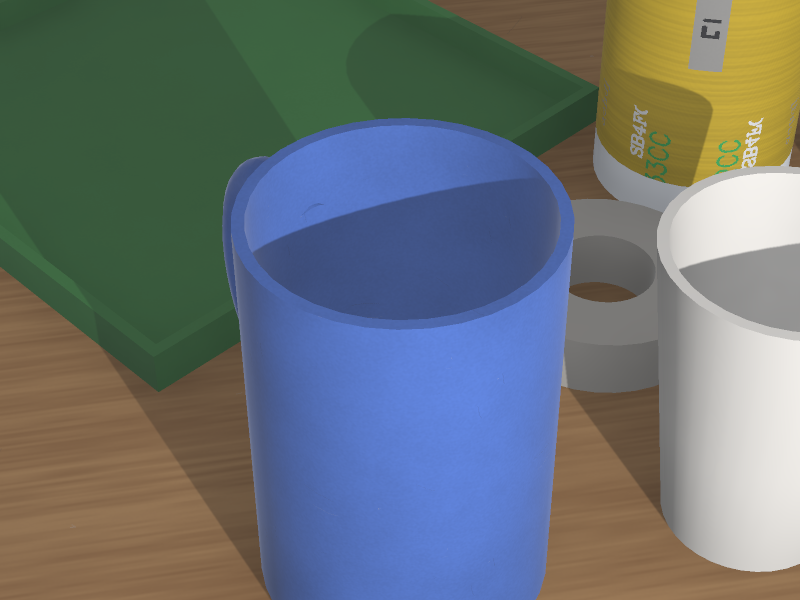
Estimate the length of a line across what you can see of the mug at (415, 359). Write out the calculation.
Physical size ≈ 7.3 cm
Edges: (242, 359), (562, 359)
Apparent size = 562 - 242 = 320 px
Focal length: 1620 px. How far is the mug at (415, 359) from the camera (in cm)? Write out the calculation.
Distance = focal length · physical size / apparent size = 1620 · 7.3 / 320 = 37.0 cm
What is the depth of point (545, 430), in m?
0.379
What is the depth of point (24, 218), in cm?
54.2
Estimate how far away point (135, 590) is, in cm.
42.6
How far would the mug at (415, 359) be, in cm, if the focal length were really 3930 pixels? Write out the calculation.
Distance = focal length · physical size / apparent size = 3930 · 7.3 / 320 = 89.7 cm
